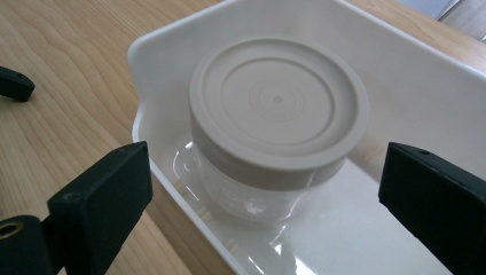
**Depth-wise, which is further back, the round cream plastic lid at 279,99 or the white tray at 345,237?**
The white tray, by depth.

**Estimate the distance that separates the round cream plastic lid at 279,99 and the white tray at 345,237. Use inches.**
It comes to 4.3 inches.

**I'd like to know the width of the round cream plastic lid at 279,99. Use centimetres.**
7.5 centimetres

